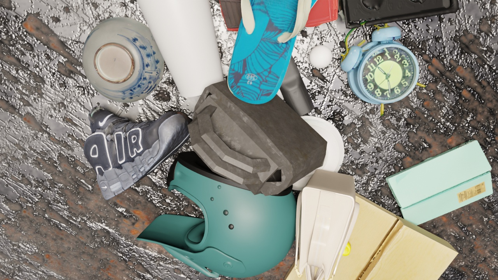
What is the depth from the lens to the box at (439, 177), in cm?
71.6
